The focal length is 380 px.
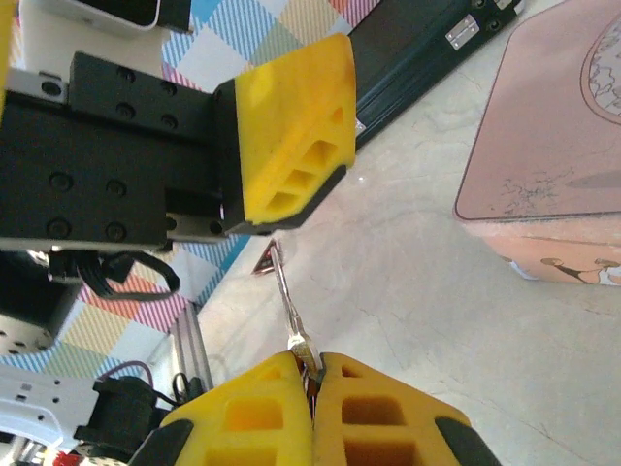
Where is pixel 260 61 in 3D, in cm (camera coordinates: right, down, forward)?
(-8.0, -30.3, 66.7)

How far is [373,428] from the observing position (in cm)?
6.1

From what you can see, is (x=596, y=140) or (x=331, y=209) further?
(x=331, y=209)

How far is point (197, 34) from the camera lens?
617 mm

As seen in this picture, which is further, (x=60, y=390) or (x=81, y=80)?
(x=60, y=390)

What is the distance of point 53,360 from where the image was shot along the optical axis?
0.707 m

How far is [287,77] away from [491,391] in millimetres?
246

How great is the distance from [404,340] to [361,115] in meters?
0.302

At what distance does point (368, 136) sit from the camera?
526 millimetres

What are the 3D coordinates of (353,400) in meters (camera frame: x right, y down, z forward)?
(0.009, 0.031, 0.071)

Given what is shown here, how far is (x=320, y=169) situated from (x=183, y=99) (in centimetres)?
7.0

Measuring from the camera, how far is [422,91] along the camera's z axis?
0.483 meters

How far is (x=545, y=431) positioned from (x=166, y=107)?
26.7 centimetres

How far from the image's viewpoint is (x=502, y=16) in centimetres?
42.0

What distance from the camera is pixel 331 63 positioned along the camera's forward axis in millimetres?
103

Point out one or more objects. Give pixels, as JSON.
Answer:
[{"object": "thin silver-grey metal key", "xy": [284, 291]}]

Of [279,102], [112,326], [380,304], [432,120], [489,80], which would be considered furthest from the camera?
[112,326]

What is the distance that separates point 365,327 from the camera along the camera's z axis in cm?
37.2
